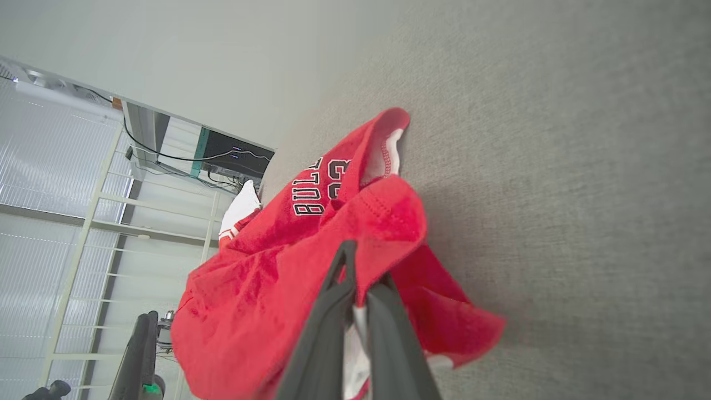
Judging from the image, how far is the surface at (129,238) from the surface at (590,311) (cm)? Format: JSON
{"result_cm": 252.9}
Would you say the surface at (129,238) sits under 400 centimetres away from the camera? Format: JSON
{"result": true}
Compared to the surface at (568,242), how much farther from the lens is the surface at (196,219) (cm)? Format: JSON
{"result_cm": 210.3}
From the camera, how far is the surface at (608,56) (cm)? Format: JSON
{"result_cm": 10.0}
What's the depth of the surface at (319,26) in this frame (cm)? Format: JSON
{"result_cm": 59.2}
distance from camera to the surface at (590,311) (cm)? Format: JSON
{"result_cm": 8.4}
